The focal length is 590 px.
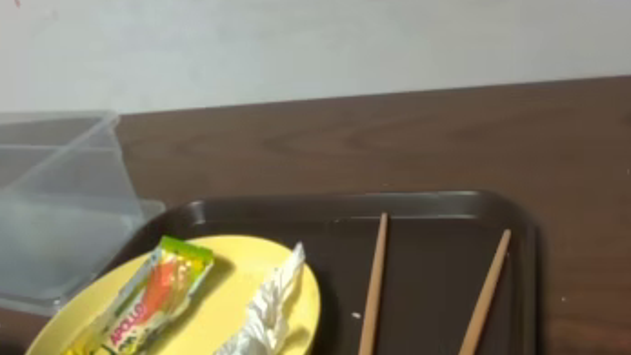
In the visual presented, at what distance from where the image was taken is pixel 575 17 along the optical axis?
0.539 metres

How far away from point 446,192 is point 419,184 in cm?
4.8

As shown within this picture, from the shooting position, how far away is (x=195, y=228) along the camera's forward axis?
0.483 metres

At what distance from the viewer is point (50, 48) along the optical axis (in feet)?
2.526

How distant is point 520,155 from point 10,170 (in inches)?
18.63

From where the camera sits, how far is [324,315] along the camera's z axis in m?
0.354

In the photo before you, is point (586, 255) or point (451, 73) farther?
point (451, 73)

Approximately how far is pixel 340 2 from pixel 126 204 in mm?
297

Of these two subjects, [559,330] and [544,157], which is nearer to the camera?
[559,330]

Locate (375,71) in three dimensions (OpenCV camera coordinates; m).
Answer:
(0.064, -0.111, 0.631)

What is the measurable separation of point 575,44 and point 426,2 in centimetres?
14.4

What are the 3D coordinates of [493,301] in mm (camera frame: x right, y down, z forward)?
(102, 71, 333)

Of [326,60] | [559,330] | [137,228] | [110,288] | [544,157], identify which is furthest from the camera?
[326,60]

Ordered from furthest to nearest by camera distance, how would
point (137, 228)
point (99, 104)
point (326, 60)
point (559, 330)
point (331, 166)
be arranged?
point (99, 104) > point (326, 60) > point (331, 166) > point (137, 228) > point (559, 330)

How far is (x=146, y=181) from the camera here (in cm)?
59.0

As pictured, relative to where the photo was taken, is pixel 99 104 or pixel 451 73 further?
pixel 99 104

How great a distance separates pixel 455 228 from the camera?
1.317 ft

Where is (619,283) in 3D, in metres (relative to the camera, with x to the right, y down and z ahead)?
(0.171, 0.059, 0.328)

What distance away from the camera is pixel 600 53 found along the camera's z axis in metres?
0.546

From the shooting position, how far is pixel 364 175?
501 mm

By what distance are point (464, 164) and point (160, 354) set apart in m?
0.274

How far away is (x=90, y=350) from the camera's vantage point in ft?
1.174

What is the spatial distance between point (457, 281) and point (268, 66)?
394 mm
